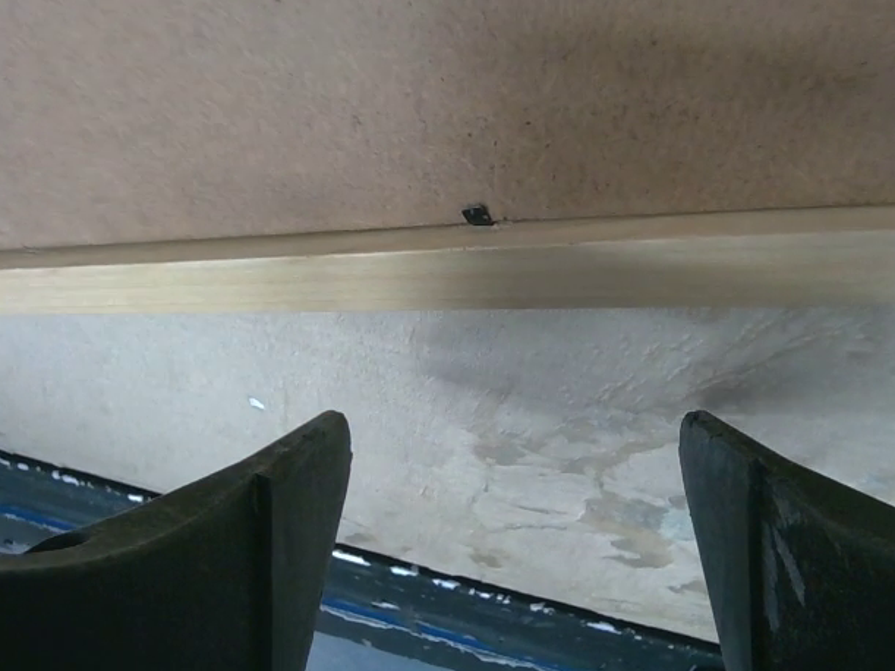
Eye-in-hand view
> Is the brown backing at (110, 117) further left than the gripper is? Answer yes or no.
Yes
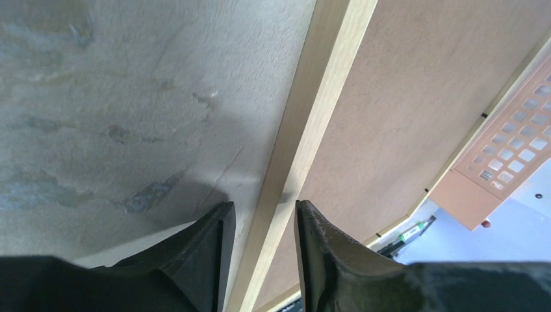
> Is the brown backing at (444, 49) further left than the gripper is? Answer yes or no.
No
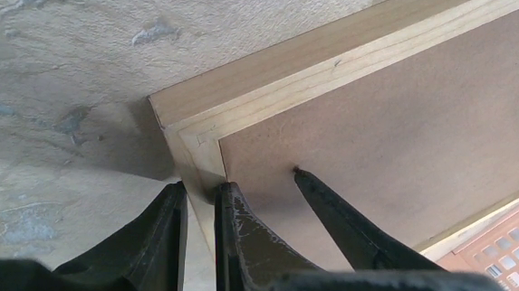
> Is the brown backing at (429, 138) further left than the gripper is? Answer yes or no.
No
